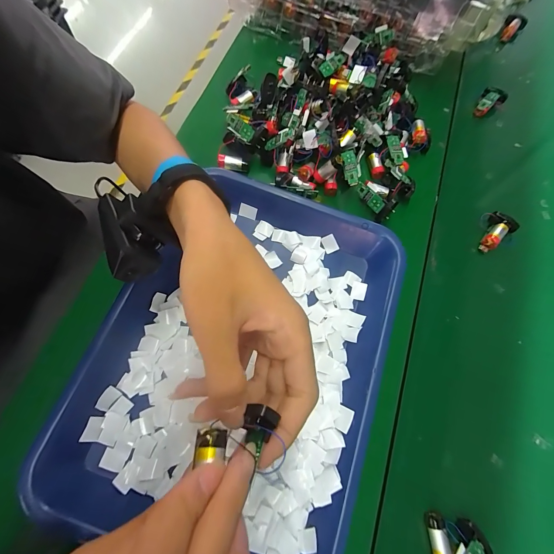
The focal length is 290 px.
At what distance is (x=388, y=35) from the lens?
0.370m

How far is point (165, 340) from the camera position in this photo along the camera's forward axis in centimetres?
28.6

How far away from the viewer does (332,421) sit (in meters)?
0.261

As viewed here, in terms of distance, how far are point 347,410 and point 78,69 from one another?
1.174 ft

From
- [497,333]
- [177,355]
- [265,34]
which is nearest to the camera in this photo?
[177,355]

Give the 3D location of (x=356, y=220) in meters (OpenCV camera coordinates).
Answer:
(0.086, -0.061, 0.318)

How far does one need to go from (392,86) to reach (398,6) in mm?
95

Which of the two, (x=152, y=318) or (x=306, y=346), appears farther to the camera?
(x=152, y=318)

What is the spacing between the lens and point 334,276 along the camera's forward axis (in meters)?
0.327

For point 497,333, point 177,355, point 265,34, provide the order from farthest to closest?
point 265,34
point 497,333
point 177,355

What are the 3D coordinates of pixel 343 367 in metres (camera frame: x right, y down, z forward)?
(0.065, 0.089, 0.288)

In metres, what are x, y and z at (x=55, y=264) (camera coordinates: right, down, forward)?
(-0.229, -0.013, 0.303)

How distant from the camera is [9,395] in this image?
27.3cm

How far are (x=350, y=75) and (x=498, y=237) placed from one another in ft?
0.866

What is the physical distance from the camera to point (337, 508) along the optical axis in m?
0.235

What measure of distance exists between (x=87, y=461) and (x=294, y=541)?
0.185 meters

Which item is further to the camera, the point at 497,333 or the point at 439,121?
the point at 439,121

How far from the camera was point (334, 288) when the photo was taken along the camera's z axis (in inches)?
12.65

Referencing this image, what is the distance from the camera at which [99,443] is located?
257 millimetres

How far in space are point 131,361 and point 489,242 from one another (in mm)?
418

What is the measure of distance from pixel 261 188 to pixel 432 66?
35.4cm

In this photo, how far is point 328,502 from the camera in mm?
238

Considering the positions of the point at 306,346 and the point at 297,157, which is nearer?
the point at 306,346
